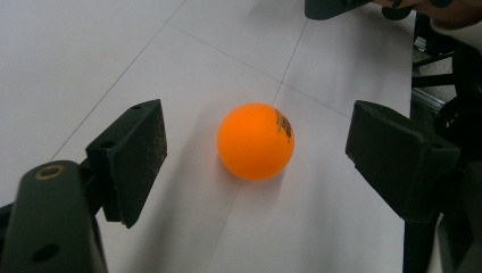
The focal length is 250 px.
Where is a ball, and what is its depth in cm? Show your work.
Position in the image: (256, 141)
Opposite edges: (255, 102), (255, 180)
Size in pixels = 180 - 102 = 78 px
Actual size: about 3.8 cm
Distance = focal length * actual size / size in pixels = 250 * 3.8 / 78 = 12.2 cm
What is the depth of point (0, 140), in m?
0.118
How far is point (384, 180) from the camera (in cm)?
8.6
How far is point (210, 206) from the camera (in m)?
0.132
